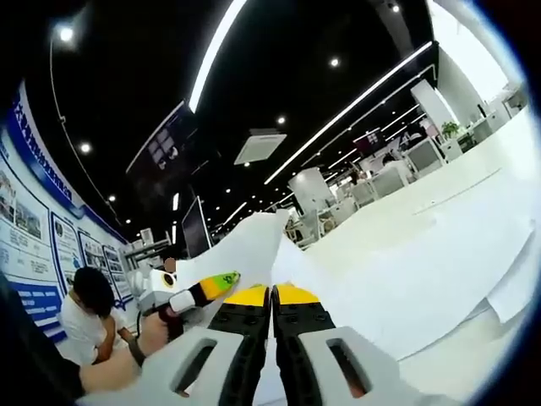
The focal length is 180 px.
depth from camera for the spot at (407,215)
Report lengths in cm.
36.8 centimetres.
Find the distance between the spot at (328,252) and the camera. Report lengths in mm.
500 millimetres.
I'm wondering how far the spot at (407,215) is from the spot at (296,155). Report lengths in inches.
191.1 inches.
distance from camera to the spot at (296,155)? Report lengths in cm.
497.7 centimetres.
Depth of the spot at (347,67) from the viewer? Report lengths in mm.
2486 millimetres.
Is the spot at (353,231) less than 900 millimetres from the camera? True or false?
True.
